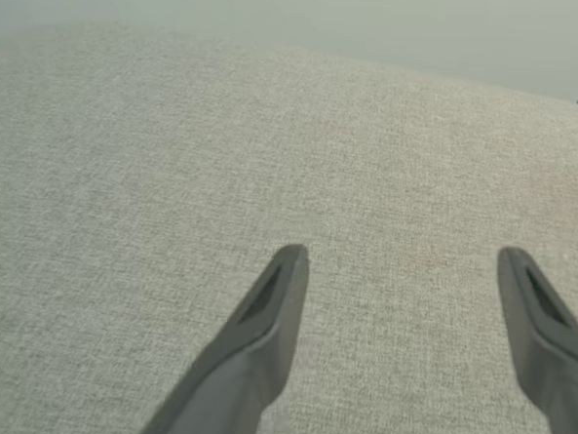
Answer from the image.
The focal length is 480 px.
(1) Which sits in front relative to the camera, the spot at (563, 87) or the spot at (479, 352)?
Solution: the spot at (479, 352)
(2) How far does the spot at (38, 301) lie from the point of view of this shot in millimeters?
Solution: 203 mm
(3) What is the Euclidean distance between the spot at (563, 87) and the spot at (479, 352) in millimeters?
Solution: 644 mm
(4) Is the spot at (87, 374) less than 240 mm away from where the picture was taken? Answer yes or no.
Solution: yes
(5) Less than 900 mm from the camera: is that where the spot at (209, 52) is? Answer yes or no.
Solution: yes
